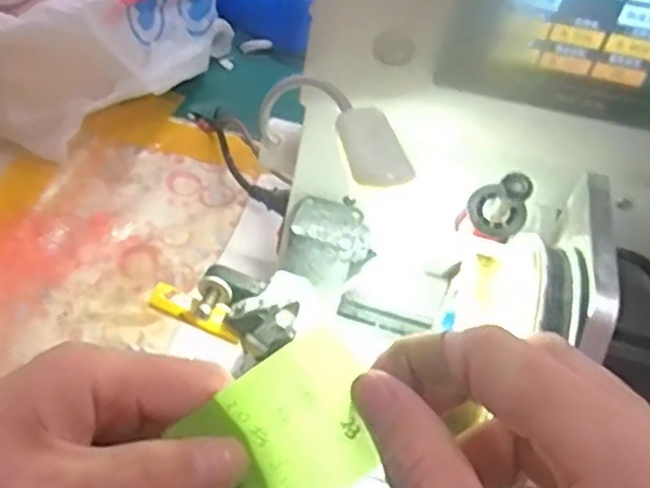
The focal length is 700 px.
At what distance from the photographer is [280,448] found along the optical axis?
24.2 centimetres

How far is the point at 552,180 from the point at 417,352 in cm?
18.4

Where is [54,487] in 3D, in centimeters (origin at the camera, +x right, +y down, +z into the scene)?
(-8.3, 7.5, 20.6)

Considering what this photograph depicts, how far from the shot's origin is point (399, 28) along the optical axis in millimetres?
353

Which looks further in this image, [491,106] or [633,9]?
[491,106]

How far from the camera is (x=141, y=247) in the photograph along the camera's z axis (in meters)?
0.554

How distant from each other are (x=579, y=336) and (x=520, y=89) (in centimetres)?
12.7

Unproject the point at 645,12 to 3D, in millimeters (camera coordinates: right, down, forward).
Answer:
(133, -99, 328)

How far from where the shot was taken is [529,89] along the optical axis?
1.177 feet

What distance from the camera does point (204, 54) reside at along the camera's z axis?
714 millimetres

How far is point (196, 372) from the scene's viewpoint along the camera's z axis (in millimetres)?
245

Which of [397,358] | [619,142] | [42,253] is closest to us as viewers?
[397,358]

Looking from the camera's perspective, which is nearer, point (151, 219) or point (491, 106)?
point (491, 106)

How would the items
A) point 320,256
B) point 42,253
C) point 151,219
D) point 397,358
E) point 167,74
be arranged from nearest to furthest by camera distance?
point 397,358
point 320,256
point 42,253
point 151,219
point 167,74

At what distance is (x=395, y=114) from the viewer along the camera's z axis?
375mm

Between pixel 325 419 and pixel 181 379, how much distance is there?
0.165 feet

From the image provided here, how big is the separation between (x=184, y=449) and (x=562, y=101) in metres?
0.245

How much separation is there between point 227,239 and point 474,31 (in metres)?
0.295

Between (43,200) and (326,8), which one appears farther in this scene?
(43,200)

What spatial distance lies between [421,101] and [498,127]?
0.039 meters

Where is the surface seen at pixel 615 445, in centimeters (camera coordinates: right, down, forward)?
(6.7, 4.8, 18.7)

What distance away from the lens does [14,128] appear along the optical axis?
576mm

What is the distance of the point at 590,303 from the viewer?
11.81 inches
